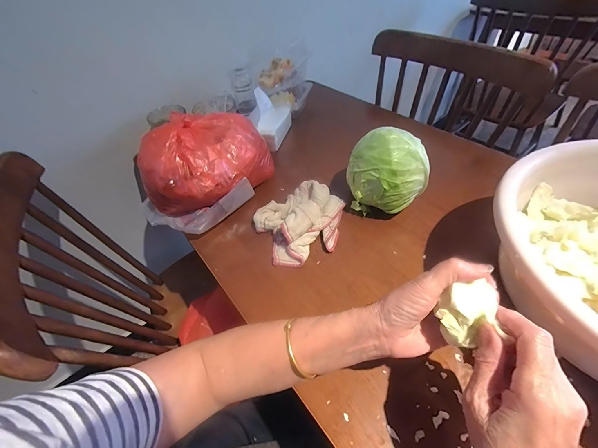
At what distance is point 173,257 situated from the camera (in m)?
0.899

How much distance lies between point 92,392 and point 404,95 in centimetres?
90.8

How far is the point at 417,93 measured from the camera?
0.755 m

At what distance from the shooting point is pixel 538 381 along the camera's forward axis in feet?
0.559

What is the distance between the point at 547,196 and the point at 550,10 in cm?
98.2

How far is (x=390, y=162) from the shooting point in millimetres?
399

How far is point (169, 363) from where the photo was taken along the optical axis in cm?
28.6

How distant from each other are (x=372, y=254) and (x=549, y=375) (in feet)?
0.841

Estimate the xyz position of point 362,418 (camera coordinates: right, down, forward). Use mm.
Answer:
(69, 212, 285)

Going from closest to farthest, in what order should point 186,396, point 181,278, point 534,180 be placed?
1. point 186,396
2. point 534,180
3. point 181,278

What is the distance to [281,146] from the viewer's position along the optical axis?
25.88 inches

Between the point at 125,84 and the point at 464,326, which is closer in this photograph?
the point at 464,326

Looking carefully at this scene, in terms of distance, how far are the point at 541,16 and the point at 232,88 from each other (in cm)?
110.4

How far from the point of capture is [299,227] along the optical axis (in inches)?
16.68

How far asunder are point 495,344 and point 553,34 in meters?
1.262

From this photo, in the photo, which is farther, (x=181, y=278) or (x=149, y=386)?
(x=181, y=278)

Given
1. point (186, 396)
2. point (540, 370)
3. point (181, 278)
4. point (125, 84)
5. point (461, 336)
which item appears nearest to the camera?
point (540, 370)

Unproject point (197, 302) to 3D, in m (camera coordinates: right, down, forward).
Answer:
(-0.256, 0.199, 0.665)

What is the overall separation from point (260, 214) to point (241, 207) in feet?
0.258

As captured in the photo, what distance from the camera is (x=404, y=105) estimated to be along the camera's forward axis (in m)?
0.798

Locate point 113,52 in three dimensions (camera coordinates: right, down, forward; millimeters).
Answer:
(-218, -202, 312)

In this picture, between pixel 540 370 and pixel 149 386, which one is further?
pixel 149 386

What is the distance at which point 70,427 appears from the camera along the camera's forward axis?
0.177 meters
